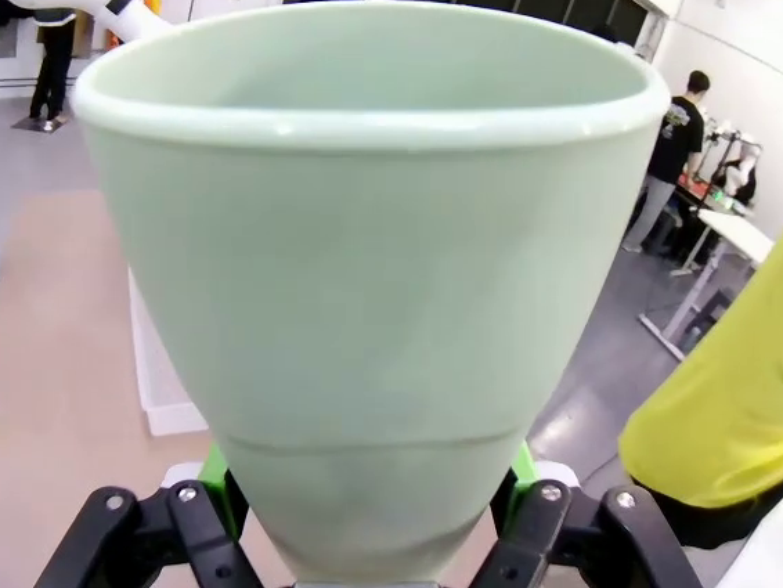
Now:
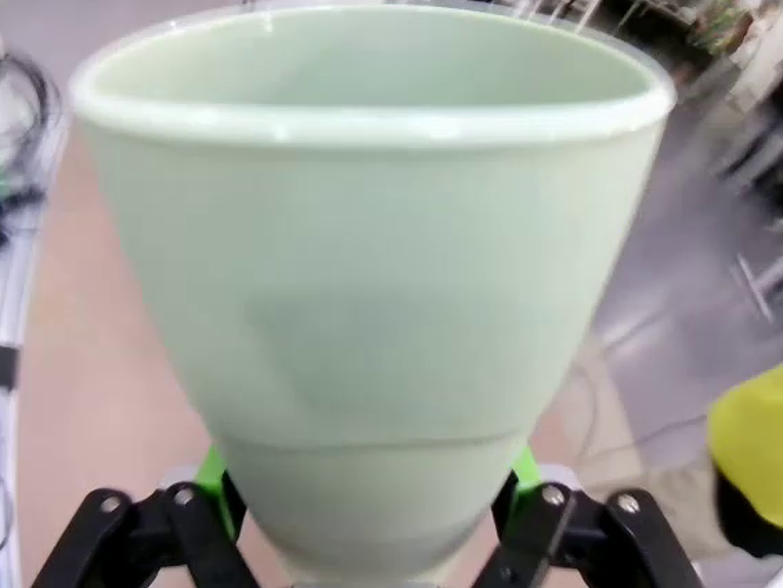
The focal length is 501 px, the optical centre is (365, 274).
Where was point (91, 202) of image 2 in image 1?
[24, 345]
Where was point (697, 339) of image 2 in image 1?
[620, 400]
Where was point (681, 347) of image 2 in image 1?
[605, 412]
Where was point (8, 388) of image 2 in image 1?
out of view
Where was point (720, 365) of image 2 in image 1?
hidden
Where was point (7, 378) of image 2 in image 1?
out of view
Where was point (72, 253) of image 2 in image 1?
[12, 388]
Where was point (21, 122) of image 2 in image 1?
out of view
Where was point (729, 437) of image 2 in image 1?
[640, 454]
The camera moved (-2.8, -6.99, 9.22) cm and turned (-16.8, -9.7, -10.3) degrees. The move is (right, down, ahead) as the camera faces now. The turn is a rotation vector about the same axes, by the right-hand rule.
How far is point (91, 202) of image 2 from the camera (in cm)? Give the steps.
In image 1: (24, 345)
Lens distortion: too large to triangulate
Depth: about 54.2 cm
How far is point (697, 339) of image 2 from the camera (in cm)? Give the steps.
In image 1: (620, 400)
Lens distortion: too large to triangulate
Depth: about 197.0 cm
